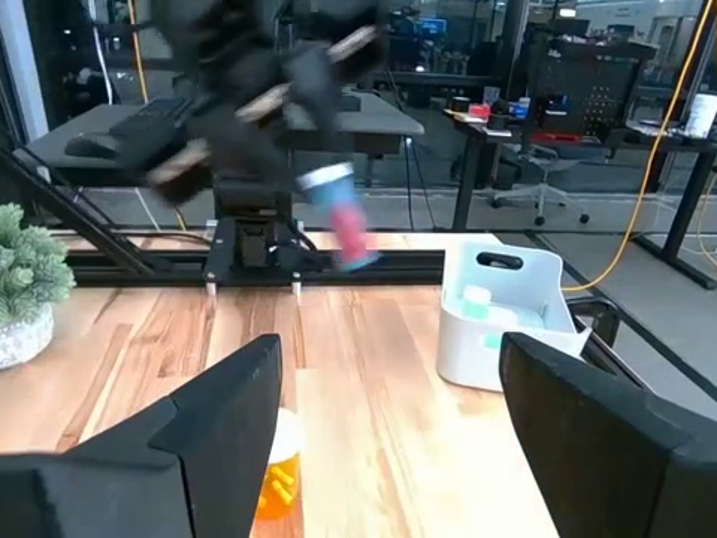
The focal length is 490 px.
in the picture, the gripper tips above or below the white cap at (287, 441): above
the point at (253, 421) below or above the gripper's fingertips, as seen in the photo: below
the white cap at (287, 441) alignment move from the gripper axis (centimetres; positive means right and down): -5, 16
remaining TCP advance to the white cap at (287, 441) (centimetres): 16
